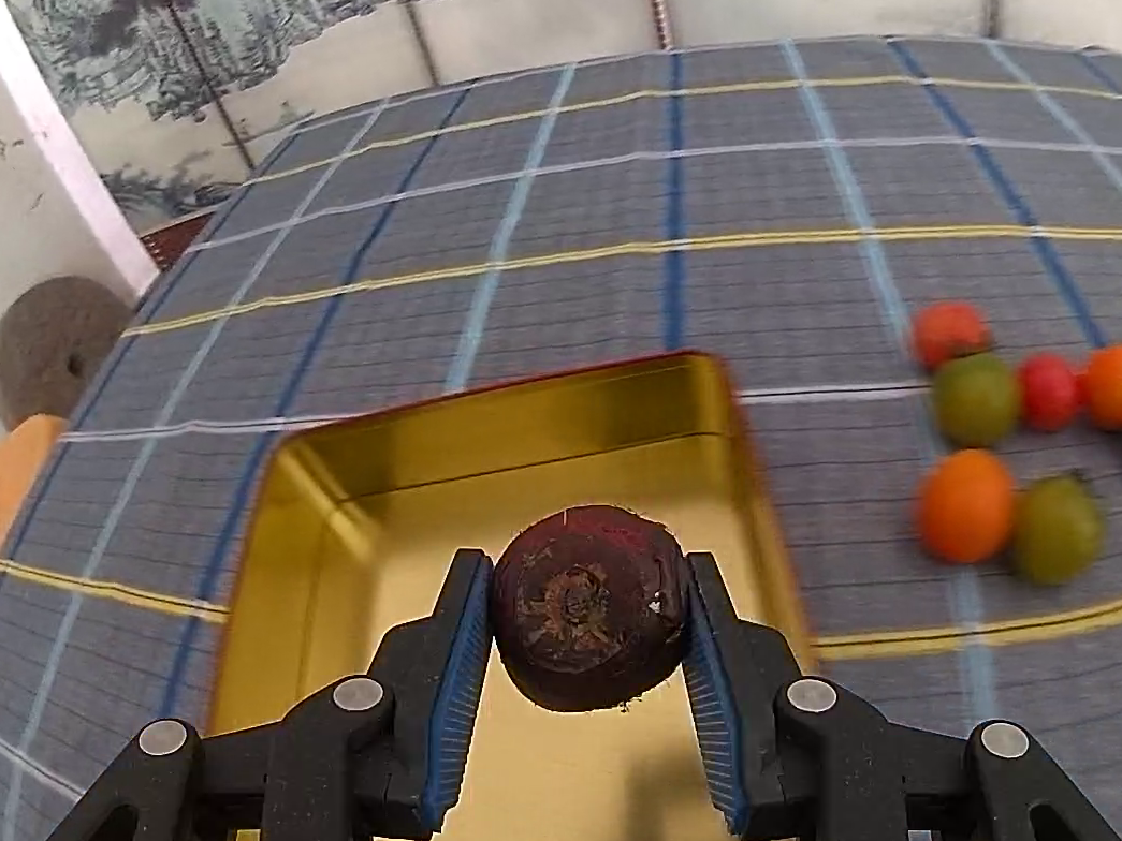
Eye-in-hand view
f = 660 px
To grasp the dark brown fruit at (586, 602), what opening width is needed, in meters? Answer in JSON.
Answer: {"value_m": 0.031}
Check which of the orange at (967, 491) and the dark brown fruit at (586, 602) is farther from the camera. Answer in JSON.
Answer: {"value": "orange"}
